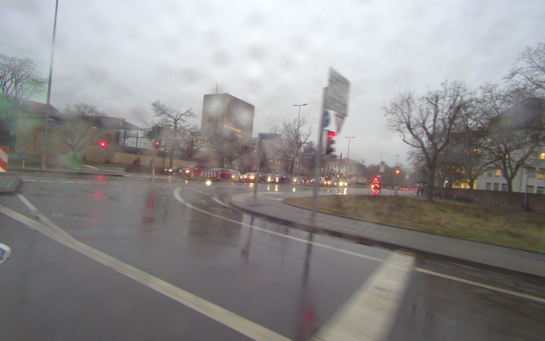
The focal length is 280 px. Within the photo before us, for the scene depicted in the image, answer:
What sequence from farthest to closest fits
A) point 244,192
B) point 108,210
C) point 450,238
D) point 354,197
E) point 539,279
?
point 354,197
point 244,192
point 450,238
point 108,210
point 539,279

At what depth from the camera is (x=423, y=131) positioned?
23477mm

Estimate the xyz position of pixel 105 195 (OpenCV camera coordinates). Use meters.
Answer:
(-6.38, 0.65, 10.64)

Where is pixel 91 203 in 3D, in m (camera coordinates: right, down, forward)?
(-5.77, 0.76, 8.88)

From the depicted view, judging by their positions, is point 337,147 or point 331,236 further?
point 337,147

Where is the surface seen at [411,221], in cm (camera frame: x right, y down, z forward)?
(567, 172, 1152)

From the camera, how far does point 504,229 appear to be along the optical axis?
10448mm

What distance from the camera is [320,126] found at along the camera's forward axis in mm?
9934

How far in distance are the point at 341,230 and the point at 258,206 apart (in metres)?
4.60

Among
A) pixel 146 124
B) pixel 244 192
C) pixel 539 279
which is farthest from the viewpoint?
pixel 146 124

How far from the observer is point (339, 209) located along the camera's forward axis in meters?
12.9

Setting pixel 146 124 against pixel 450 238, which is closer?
pixel 450 238

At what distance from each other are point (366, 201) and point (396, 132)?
10.9 meters

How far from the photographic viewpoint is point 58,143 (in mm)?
9388

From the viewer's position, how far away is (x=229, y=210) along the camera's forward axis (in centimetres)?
1132

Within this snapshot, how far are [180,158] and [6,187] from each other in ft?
198

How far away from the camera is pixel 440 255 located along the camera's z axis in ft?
23.5

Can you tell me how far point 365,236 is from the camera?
838 cm

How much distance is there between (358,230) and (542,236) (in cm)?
689

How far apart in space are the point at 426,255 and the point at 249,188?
1552 centimetres

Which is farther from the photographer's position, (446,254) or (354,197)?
(354,197)

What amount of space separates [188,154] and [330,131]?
36.6 m

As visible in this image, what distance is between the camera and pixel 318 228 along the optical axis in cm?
897
